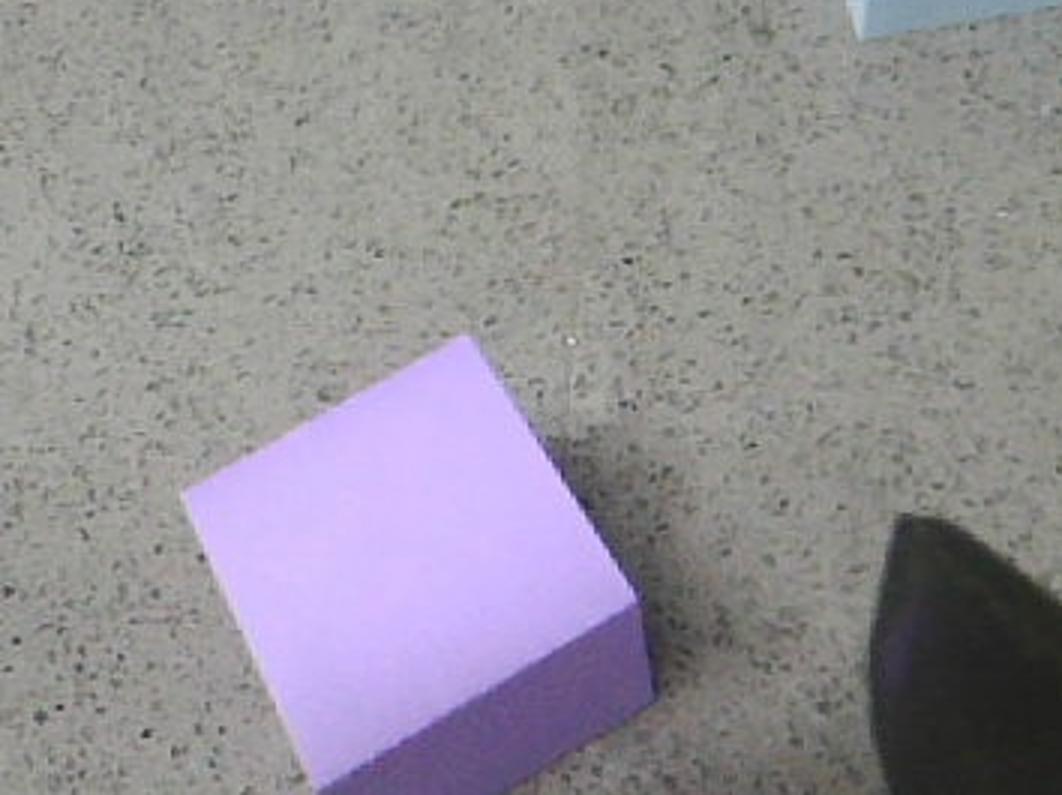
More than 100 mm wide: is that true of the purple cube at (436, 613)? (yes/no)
No
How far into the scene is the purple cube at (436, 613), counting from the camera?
Around 248 mm
